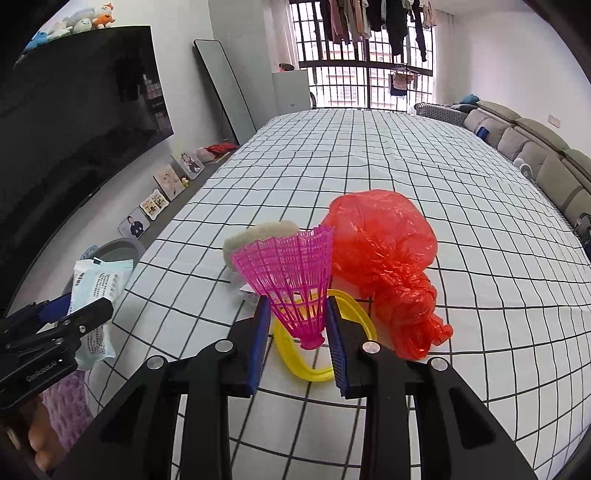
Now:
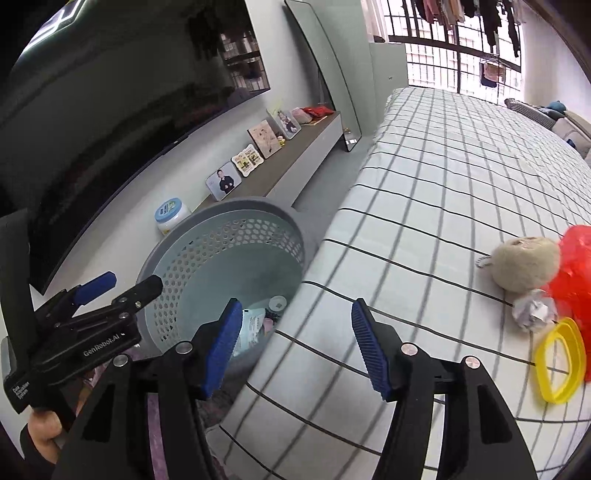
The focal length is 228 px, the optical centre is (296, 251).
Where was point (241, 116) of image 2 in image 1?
[147, 164]
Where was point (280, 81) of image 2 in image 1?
[187, 122]
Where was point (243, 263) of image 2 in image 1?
hidden
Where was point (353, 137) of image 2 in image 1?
hidden
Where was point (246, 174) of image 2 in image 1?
[153, 217]
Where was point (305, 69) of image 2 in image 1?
[211, 107]
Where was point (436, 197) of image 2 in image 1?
[224, 216]
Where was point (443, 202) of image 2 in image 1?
[227, 219]
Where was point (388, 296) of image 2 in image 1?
[159, 291]
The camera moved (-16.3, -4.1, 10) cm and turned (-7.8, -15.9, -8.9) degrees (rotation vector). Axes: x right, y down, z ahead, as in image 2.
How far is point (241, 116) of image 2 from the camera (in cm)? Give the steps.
In image 1: (147, 164)
Lens distortion: too large to triangulate
Depth ≈ 103.1 cm
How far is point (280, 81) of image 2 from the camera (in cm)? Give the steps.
In image 1: (187, 122)
Lens distortion: too large to triangulate
Depth ≈ 121.1 cm
